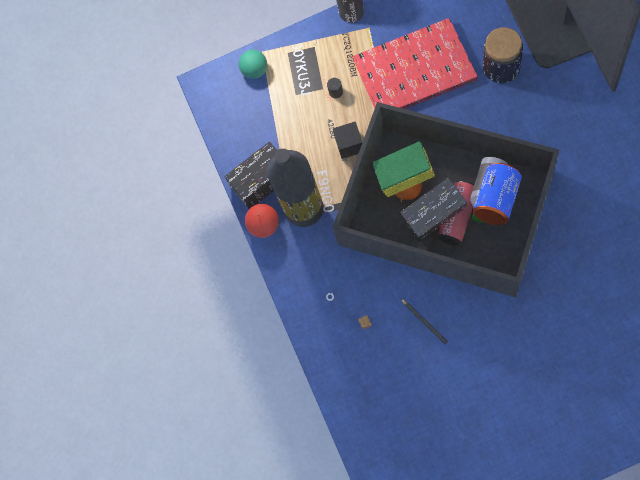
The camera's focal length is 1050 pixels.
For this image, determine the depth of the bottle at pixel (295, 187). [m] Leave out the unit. 2.11
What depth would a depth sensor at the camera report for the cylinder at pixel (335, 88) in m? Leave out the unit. 2.38
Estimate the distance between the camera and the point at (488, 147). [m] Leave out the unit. 2.27
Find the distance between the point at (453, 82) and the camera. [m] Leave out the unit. 2.37
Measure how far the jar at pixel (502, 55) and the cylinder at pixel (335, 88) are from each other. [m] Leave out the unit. 0.38
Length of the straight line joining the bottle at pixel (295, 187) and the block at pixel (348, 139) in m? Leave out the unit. 0.27
